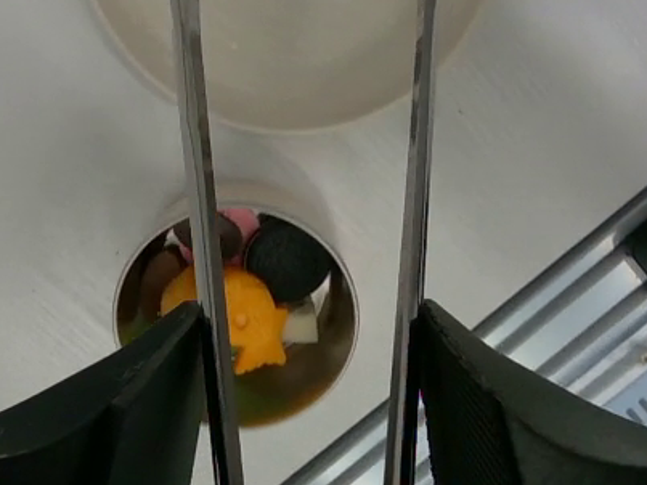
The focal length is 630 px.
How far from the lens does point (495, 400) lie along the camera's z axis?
0.088 meters

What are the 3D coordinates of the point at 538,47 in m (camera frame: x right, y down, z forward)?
(0.113, -0.103, 0.332)

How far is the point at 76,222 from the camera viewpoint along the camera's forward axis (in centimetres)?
33.9

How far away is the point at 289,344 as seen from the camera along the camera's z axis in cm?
34.3

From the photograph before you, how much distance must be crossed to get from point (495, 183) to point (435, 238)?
44 mm

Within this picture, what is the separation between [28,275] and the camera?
345 millimetres

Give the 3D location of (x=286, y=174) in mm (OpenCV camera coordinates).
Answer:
(-20, -37, 341)

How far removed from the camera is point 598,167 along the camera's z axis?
353 mm

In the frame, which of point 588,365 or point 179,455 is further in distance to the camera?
point 588,365

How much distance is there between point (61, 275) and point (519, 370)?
11.93 inches

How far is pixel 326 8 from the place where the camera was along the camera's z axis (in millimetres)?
314

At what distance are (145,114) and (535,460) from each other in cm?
29.6

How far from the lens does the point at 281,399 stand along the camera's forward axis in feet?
1.065

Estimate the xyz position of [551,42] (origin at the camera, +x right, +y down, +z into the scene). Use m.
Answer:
(0.120, -0.105, 0.332)

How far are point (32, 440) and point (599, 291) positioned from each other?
1.190 ft

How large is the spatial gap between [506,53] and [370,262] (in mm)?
134

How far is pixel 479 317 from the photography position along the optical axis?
374mm

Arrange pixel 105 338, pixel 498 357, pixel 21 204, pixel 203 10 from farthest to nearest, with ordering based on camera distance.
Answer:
pixel 105 338 > pixel 21 204 > pixel 203 10 > pixel 498 357

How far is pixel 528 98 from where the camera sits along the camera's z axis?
1.113 feet

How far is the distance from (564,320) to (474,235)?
0.261ft

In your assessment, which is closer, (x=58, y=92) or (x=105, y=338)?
(x=58, y=92)

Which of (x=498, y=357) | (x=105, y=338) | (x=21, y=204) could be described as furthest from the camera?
(x=105, y=338)

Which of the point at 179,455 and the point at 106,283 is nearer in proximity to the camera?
the point at 179,455
